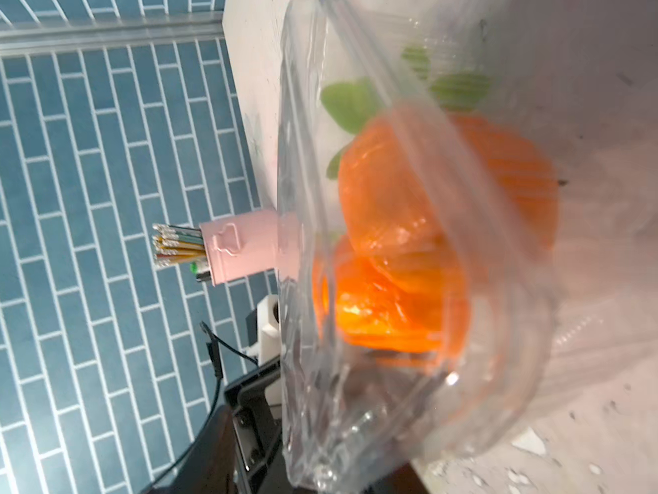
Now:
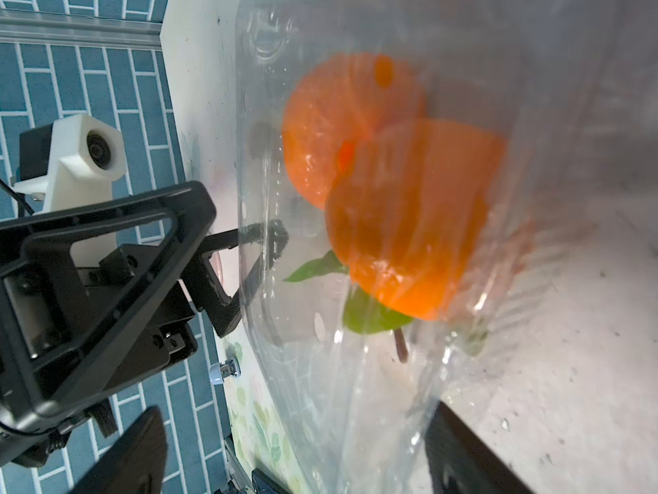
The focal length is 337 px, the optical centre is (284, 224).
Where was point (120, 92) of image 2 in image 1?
[190, 82]
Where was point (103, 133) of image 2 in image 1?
moved
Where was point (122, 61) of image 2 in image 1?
[191, 53]
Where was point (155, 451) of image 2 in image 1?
on the gripper
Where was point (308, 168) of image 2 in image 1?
moved
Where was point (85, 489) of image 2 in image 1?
on the gripper
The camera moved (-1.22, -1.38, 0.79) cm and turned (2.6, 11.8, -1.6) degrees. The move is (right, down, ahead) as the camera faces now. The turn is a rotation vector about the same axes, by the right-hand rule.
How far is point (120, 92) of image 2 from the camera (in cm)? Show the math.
In image 1: (190, 82)
Lens distortion: small, but non-square pixels can throw off triangulation
Depth ~ 59.9 cm
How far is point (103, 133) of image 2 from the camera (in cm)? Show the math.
In image 1: it moved, so can't triangulate
Depth ~ 18.1 cm
